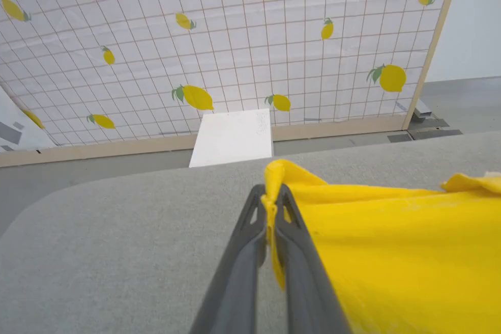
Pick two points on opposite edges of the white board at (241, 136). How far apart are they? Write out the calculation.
Real span ≈ 21.9 cm
Edges: (196, 141), (271, 133)
Apparent span = √((271 − 196)² + (141 − 133)²) = 75 px
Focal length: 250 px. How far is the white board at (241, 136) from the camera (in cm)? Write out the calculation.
Distance from the camera = focal length × real span ÷ apparent span = 250 × 21.9 ÷ 75 = 73.0 cm
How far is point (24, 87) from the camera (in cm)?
71.2
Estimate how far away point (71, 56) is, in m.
0.653
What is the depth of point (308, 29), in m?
0.627
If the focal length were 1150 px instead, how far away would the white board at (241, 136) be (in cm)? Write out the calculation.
Distance from the camera = focal length × real span ÷ apparent span = 1150 × 21.9 ÷ 75 = 335.8 cm
